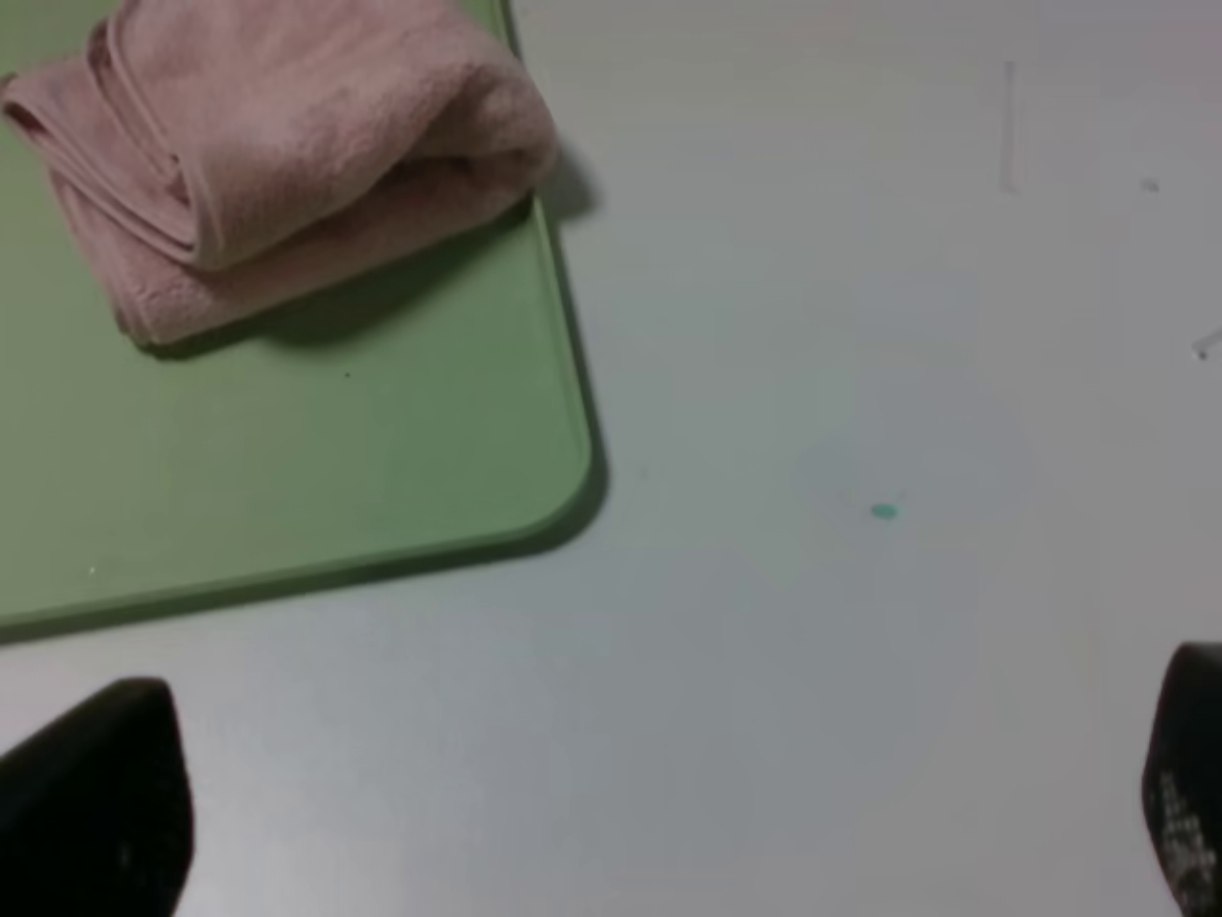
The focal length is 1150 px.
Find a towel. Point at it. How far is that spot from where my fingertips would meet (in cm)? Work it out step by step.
Where the fingertips would meet: at (651, 747), depth ≈ 12.4 cm
Towel: at (249, 153), depth ≈ 39.9 cm
Forward = object depth - fingertip depth = 39.9 - 12.4 = 27.5 cm
Right of the fingertips ≈ -13.0 cm
Down from the fingertips ≈ -13.7 cm
Straight-line distance = sqrt(forward^2 + right^2 + down^2) = sqrt(27.5^2 + (-13.0)^2 + (-13.7)^2) = 33.4 cm
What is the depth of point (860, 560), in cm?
39.5
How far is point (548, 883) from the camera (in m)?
0.339
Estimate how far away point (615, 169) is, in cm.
50.3
